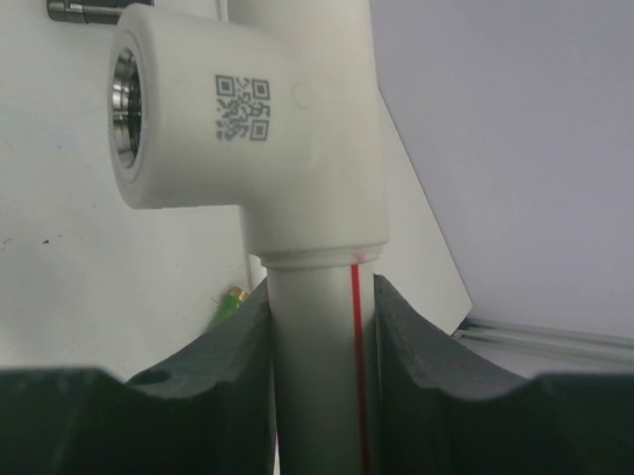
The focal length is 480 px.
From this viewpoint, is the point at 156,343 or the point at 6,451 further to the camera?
the point at 156,343

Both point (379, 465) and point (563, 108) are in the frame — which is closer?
point (379, 465)

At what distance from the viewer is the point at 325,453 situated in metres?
0.111

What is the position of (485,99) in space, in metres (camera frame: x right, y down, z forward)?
(0.205, -0.168, 0.567)

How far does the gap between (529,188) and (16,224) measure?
0.558 meters

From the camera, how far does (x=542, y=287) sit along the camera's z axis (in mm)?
668

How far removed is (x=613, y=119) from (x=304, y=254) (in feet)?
1.657

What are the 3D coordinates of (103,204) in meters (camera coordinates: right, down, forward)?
(-0.198, -0.031, 0.445)

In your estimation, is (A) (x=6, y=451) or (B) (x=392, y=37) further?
(B) (x=392, y=37)

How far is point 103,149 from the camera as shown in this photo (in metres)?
0.447

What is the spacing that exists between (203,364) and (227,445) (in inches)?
0.83

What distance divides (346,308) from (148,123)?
0.187 feet

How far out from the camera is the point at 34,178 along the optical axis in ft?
1.348

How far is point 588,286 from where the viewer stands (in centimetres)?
61.7

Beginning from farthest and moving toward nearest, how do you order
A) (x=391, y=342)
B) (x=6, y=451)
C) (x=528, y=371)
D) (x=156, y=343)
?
(x=528, y=371) → (x=156, y=343) → (x=391, y=342) → (x=6, y=451)

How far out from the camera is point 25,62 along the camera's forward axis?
16.07 inches

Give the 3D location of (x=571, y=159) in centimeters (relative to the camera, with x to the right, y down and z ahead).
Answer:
(29.4, -9.0, 53.7)

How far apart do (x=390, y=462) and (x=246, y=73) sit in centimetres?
8.0

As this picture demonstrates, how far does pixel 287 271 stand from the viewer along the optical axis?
11.0 centimetres

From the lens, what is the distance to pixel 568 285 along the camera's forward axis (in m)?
0.638

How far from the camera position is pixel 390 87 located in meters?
0.652

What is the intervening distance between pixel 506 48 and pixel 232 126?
517 mm

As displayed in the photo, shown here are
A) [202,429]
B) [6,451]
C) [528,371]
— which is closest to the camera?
[6,451]
